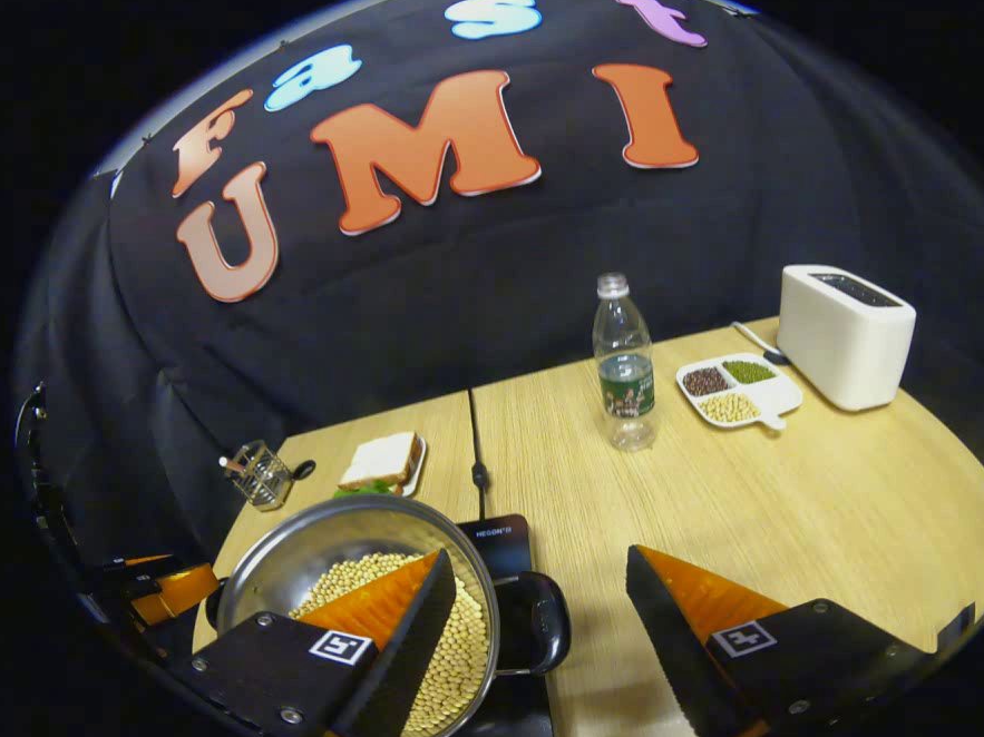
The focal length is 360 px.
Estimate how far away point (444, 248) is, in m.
0.547
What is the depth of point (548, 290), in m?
0.626
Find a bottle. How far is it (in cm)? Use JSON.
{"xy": [622, 334], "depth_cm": 34.3}
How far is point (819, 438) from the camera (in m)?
0.330
